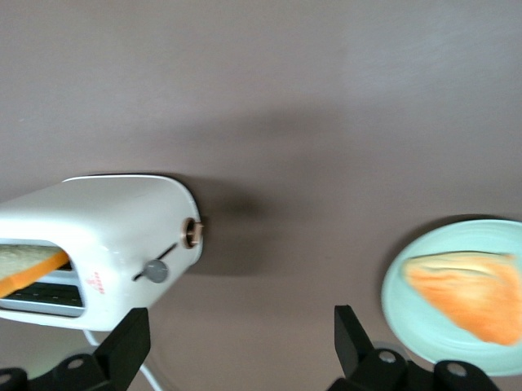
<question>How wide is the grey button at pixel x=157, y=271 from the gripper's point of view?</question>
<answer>roughly 2.2 cm</answer>
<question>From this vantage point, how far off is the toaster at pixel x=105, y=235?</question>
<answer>roughly 27.8 cm</answer>
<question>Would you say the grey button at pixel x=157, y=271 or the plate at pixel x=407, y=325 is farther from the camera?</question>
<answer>the plate</answer>
